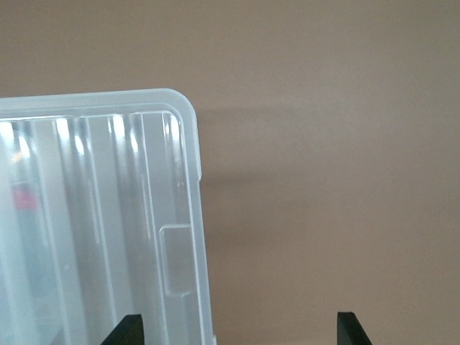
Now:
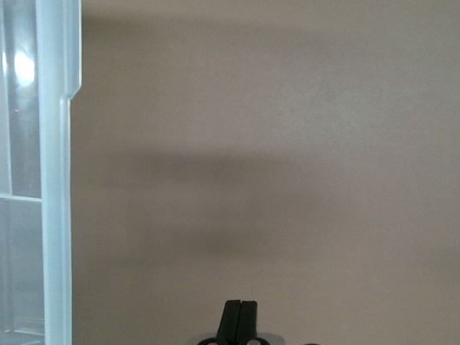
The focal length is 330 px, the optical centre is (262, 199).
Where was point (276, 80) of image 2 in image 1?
[273, 135]
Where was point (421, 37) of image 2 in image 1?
[353, 97]
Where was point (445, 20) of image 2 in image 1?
[364, 86]
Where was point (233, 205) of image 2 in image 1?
[260, 213]
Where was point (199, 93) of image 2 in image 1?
[229, 150]
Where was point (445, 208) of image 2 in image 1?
[387, 192]
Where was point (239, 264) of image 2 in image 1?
[269, 249]
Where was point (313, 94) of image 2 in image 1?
[297, 139]
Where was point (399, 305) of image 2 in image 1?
[372, 257]
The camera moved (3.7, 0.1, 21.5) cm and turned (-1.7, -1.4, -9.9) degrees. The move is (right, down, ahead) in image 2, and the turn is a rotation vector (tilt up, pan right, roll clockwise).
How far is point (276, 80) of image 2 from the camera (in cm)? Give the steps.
Match in image 1: (273, 135)
Lens distortion: small
With the camera's turn undone = (273, 135) rotated by (1.7, 1.4, 9.9) degrees = (293, 128)
Shift in y = 128 − 80 = 48 px
Pixels from centre = 128 − 199 = -71 px
Depth = (focal length × move down − pixels from centre × move ahead) ÷ shift = (330 × 0.1 − (-71) × 21.5) ÷ 48 = (33 − (-1526.5)) ÷ 48 = 1559.5 ÷ 48 = 32.5 cm
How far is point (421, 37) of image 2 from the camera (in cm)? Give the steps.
Match in image 1: (353, 97)
Lens distortion: small
With the camera's turn undone = (353, 97) rotated by (1.7, 1.4, 9.9) degrees = (380, 104)
Shift in y = 104 − 37 = 67 px
Pixels from centre = 104 − 199 = -95 px
Depth = (focal length × move down − pixels from centre × move ahead) ÷ shift = (330 × 0.1 − (-95) × 21.5) ÷ 67 = (33 − (-2042.5)) ÷ 67 = 2075.5 ÷ 67 = 31.0 cm
